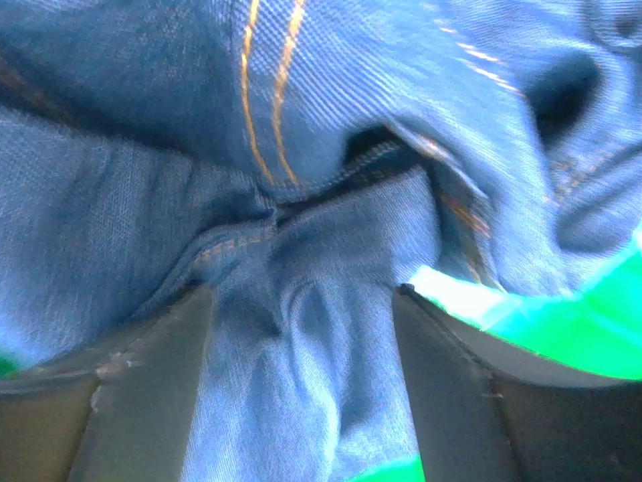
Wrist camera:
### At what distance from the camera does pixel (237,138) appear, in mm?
125 millimetres.

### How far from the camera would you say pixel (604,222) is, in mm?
155 millimetres.

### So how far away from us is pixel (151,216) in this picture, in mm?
130 millimetres.

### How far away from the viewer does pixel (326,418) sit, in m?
0.156 metres.

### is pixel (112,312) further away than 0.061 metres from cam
Yep.

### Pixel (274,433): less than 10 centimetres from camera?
Nope.

